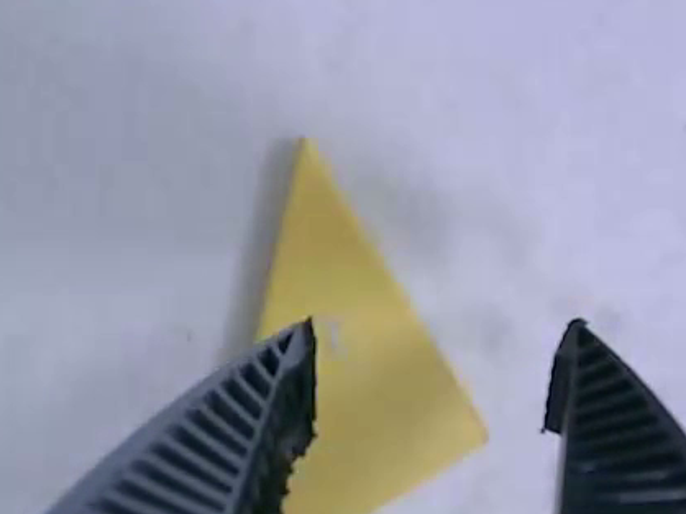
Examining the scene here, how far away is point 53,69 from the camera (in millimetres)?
148

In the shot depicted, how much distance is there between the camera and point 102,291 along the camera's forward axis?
0.159 m

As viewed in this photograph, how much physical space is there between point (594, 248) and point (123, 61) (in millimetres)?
108

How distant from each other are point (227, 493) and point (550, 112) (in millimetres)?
105

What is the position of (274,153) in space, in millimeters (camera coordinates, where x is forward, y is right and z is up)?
(156, -14, 22)

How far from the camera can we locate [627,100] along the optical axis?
156 mm

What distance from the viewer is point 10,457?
167 mm

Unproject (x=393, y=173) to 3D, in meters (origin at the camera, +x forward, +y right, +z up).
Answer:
(0.158, 0.011, 0.018)

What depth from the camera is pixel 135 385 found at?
16.5cm

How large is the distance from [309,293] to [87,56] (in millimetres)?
66

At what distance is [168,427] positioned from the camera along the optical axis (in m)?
0.099

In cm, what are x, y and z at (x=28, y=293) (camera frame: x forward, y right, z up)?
(16.0, -6.7, -0.8)

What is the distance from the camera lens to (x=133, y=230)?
0.158 m

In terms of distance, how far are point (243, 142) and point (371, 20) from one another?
37 millimetres

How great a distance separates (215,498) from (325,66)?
0.093 meters

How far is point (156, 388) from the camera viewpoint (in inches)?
6.52

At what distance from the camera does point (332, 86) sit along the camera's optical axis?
0.154 m

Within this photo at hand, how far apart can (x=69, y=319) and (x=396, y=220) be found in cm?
7.3
